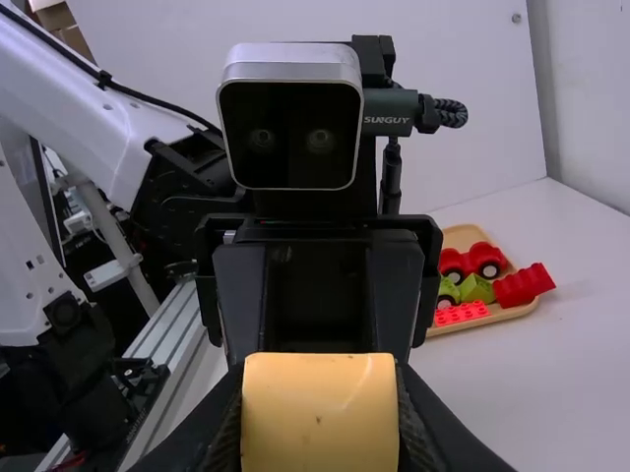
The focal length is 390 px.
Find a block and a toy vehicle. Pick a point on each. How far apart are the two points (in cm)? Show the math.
Block: pixel (475, 287), depth ≈ 47.6 cm
Toy vehicle: pixel (484, 261), depth ≈ 51.8 cm
Gap in the image plane ≈ 4.3 cm
Depth gap = 51.8 − 47.6 = 4.2 cm
Straight-line distance = √(gap in the image plane² + depth gap²) = √(4.3² + 4.2²) = 6.0 cm
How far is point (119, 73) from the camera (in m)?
0.672
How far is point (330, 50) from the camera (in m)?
0.118
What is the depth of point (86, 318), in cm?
38.0
